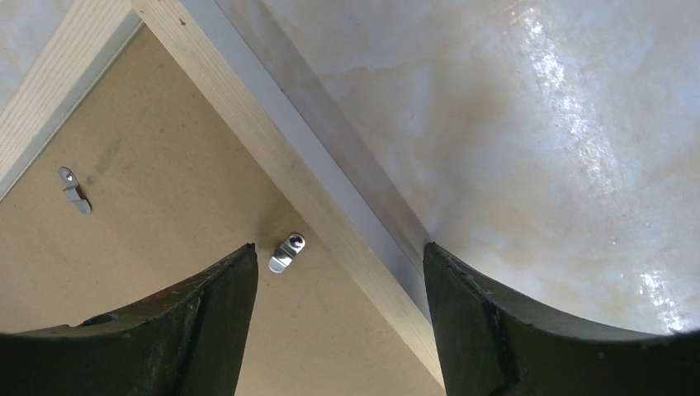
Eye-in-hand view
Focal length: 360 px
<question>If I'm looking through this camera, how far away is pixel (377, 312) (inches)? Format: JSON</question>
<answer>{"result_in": 6.7}</answer>
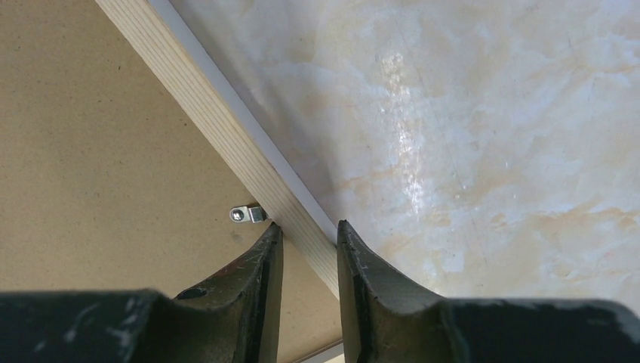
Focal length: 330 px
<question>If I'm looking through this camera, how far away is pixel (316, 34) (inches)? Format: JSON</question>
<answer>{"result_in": 5.2}</answer>
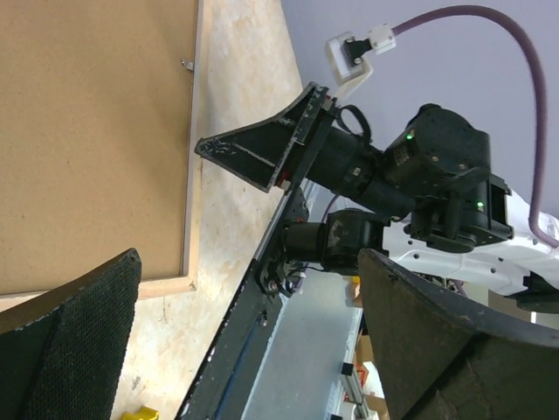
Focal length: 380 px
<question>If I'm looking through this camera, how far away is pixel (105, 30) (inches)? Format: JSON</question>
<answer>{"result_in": 11.4}</answer>
